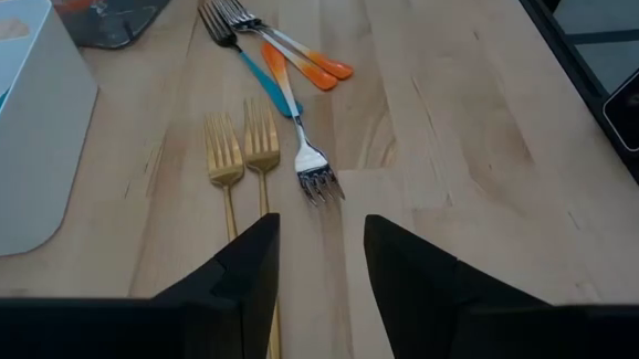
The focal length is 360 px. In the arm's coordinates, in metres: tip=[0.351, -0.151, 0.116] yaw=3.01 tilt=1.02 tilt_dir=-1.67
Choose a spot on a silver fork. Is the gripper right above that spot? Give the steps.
Silver fork: pixel (316, 176)
Where the gripper would land: (328, 335)
Gap right in the picture ~ -0.002 m
Gap up in the picture ~ 0.106 m
Picture right, in the arm's axes = (cos(yaw), sin(yaw)) = (cos(3.01), sin(3.01)) = (-0.991, 0.131)
Picture up, in the arm's axes = (-sin(yaw), cos(yaw)) = (-0.131, -0.991)
Move = gap right * picture right + gap up * picture up = -0.002 * (-0.991, 0.131) + 0.106 * (-0.131, -0.991) = (-0.012, -0.105) m
New position = tip + move = (0.351, -0.151) + (-0.012, -0.105) = (0.339, -0.256) m
Length of the move = sqrt((-0.012)**2 + (-0.105)**2) = 0.106 m
Lined up (within 0.02 m)? 0.106 >= 0.02, so no
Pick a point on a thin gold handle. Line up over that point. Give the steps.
Thin gold handle: pixel (228, 190)
Where the gripper would land: (328, 335)
Gap right in the picture ~ -0.067 m
Gap up in the picture ~ 0.099 m
Picture right, in the arm's axes = (cos(yaw), sin(yaw)) = (cos(3.01), sin(3.01)) = (-0.991, 0.131)
Picture up, in the arm's axes = (-sin(yaw), cos(yaw)) = (-0.131, -0.991)
Move = gap right * picture right + gap up * picture up = -0.067 * (-0.991, 0.131) + 0.099 * (-0.131, -0.991) = (0.053, -0.107) m
New position = tip + move = (0.351, -0.151) + (0.053, -0.107) = (0.404, -0.258) m
Length of the move = sqrt(0.053**2 + (-0.107)**2) = 0.119 m
Already lined up (within 0.02 m)? 0.119 >= 0.02, so no
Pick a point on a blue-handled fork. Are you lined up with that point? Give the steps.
Blue-handled fork: pixel (220, 31)
Where the gripper would land: (328, 335)
Gap right in the picture ~ -0.093 m
Gap up in the picture ~ 0.288 m
Picture right, in the arm's axes = (cos(yaw), sin(yaw)) = (cos(3.01), sin(3.01)) = (-0.991, 0.131)
Picture up, in the arm's axes = (-sin(yaw), cos(yaw)) = (-0.131, -0.991)
Move = gap right * picture right + gap up * picture up = -0.093 * (-0.991, 0.131) + 0.288 * (-0.131, -0.991) = (0.054, -0.298) m
New position = tip + move = (0.351, -0.151) + (0.054, -0.298) = (0.405, -0.449) m
Length of the move = sqrt(0.054**2 + (-0.298)**2) = 0.303 m
Lined up (within 0.02 m)? 0.303 >= 0.02, so no
